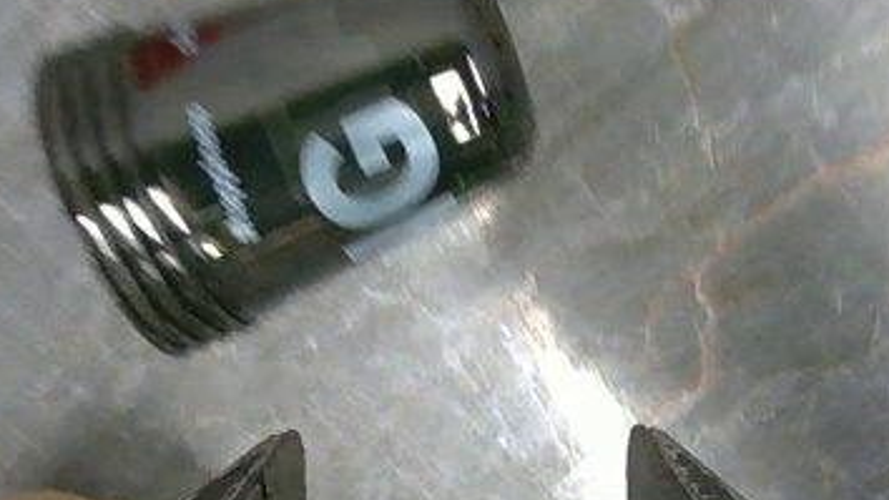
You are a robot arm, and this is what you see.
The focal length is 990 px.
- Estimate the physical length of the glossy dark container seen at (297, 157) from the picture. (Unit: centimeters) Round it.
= 11
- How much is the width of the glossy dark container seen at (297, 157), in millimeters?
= 67
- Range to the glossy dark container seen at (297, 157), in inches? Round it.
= 9
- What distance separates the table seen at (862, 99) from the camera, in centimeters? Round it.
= 29
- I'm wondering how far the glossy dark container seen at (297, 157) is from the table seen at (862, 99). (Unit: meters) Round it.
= 0.17
